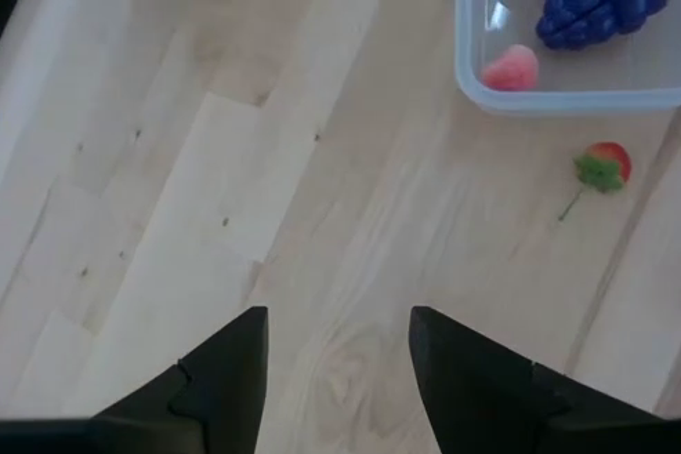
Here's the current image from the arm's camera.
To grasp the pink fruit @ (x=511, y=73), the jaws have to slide right.
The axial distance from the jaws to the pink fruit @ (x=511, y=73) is 0.170 m.
